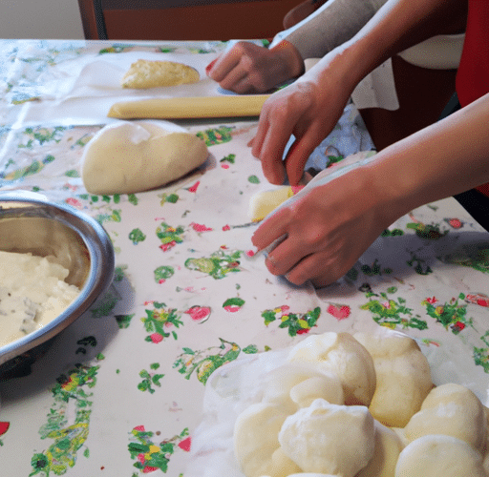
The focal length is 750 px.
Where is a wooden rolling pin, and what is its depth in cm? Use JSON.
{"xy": [191, 108], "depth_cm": 150.7}
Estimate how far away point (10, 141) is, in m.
1.46
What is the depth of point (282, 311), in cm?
113.9
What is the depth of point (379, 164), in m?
1.10
